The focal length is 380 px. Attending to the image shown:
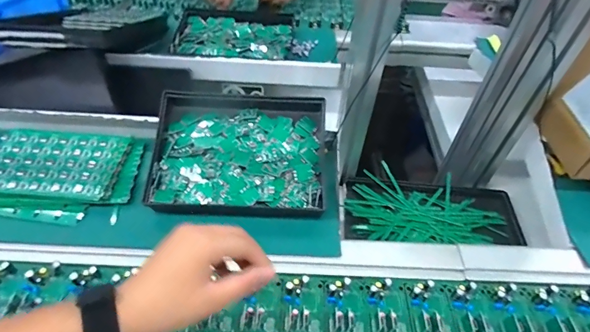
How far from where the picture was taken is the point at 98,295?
26.0cm

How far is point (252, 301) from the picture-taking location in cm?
41.7

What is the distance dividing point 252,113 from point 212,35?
0.282 meters

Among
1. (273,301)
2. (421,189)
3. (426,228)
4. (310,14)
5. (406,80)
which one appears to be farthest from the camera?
(406,80)

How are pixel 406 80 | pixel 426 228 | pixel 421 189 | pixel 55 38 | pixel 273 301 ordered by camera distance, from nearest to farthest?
pixel 273 301 → pixel 55 38 → pixel 426 228 → pixel 421 189 → pixel 406 80

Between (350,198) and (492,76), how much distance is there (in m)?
0.310

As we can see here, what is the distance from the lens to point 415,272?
45.5 cm

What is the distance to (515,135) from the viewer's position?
584 mm

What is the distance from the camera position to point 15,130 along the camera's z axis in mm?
541

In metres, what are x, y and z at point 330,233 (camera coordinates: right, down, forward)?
(0.046, 0.085, 0.477)

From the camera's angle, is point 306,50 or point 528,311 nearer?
point 528,311

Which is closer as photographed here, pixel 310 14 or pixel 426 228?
pixel 426 228

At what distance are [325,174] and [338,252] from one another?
10.3 centimetres

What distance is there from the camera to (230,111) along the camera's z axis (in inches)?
21.59

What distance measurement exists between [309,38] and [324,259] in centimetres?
49.9

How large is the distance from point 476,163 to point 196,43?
0.546m

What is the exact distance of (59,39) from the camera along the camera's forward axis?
1.684 feet

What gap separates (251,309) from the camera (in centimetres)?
41.0

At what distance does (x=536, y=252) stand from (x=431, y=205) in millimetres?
179

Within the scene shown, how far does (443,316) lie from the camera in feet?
1.398

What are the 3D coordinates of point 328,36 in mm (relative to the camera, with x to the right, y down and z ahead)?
(73, -281, 817)

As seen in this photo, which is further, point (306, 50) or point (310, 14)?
point (310, 14)

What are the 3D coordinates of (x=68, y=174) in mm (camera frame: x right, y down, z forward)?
(-295, 11, 491)
